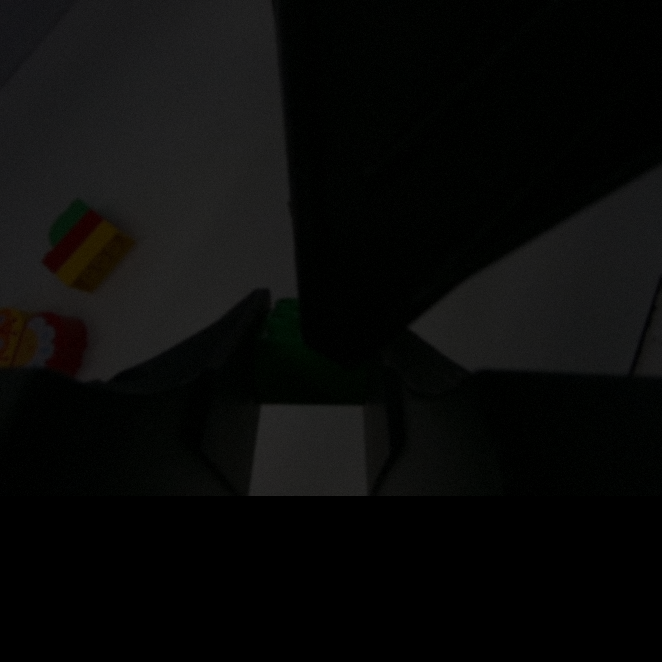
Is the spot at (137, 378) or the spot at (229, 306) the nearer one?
the spot at (137, 378)
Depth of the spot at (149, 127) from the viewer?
42.7cm
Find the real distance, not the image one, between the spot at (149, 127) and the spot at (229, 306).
21.9cm
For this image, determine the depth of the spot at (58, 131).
44.1cm
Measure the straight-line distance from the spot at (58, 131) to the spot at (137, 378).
48.1cm
